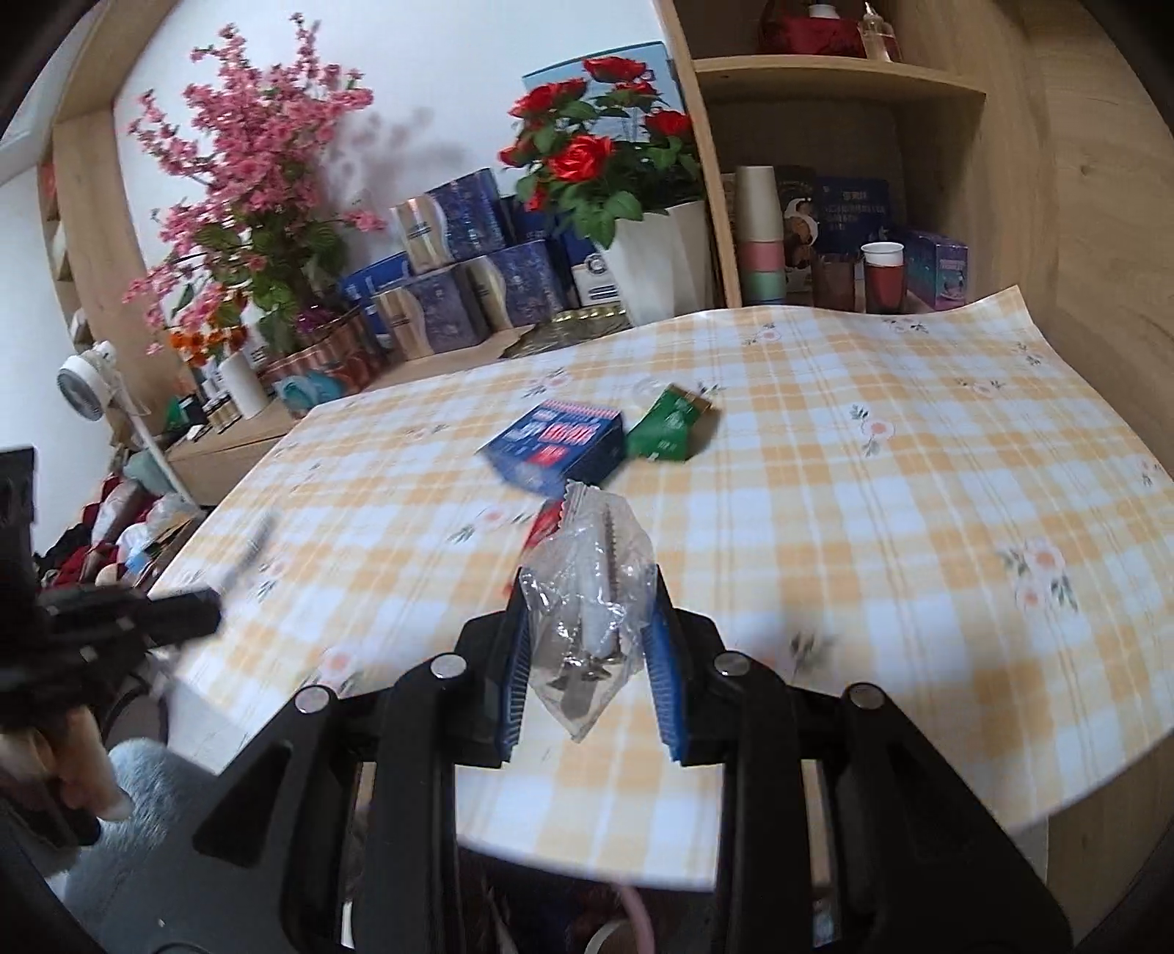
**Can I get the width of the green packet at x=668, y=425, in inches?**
roughly 1.7 inches

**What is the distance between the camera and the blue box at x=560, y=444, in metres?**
roughly 0.343 metres

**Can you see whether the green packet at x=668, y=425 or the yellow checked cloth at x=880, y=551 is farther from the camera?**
the green packet

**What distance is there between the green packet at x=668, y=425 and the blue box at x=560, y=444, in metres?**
roughly 0.084 metres

